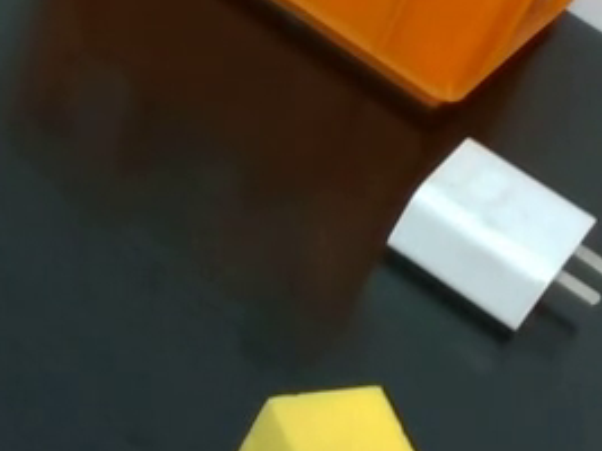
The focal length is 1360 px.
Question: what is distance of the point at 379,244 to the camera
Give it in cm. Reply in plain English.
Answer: Approximately 46.4 centimeters.

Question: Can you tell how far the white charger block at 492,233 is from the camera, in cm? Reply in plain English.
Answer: It's roughly 44.3 centimeters from the lens.

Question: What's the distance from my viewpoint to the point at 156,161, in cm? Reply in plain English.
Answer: Approximately 45.4 centimeters.

